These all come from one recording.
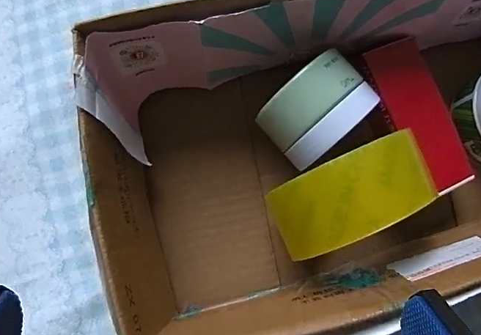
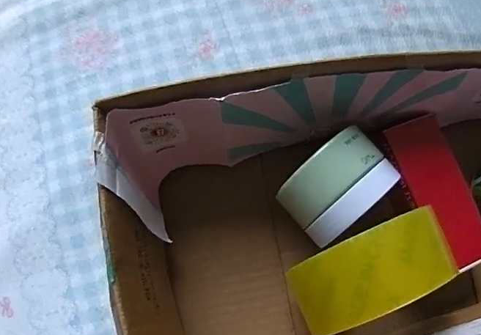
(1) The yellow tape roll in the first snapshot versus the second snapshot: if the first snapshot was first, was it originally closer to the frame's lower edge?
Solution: No.
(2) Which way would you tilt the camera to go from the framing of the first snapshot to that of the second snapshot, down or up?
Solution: Up.
